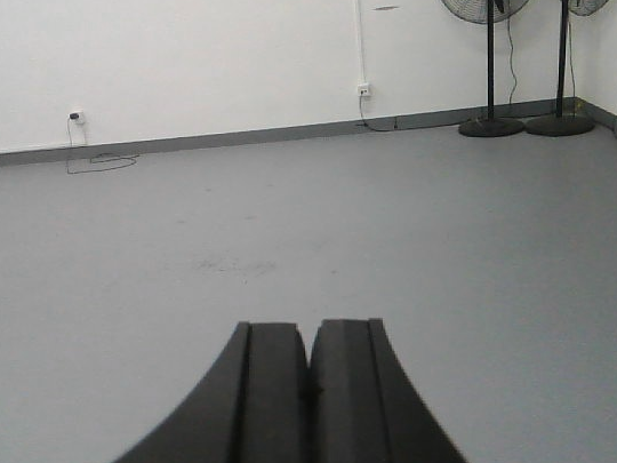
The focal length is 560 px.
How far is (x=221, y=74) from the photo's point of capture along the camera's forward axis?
3830 millimetres

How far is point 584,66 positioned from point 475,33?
695 mm

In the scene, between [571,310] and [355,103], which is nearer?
[571,310]

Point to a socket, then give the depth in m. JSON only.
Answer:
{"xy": [363, 88], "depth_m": 3.747}

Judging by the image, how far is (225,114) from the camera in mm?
3940

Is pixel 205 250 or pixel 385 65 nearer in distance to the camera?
pixel 205 250

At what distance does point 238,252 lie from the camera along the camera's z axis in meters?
2.329

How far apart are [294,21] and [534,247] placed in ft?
7.599

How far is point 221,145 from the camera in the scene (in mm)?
4031

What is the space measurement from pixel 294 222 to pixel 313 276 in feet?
1.784

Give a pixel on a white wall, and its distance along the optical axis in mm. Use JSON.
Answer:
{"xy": [185, 47], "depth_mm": 3772}

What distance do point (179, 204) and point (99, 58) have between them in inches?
61.09

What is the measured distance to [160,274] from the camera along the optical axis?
2.229 metres

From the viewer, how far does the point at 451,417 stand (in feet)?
4.391

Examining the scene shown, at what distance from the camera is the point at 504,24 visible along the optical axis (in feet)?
11.467

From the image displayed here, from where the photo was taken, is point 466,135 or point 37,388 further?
point 466,135

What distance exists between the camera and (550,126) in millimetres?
3383

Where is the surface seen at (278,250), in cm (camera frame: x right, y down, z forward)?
(-12.2, 7.9, 229.4)

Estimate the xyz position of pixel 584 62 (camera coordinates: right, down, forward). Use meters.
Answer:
(1.711, -1.051, 3.506)
